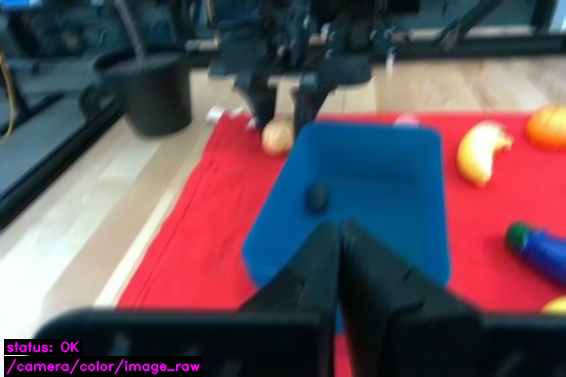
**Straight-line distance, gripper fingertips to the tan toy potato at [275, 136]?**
0.324 meters

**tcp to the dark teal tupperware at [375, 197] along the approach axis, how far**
0.239 meters

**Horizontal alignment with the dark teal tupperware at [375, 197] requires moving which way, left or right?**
right

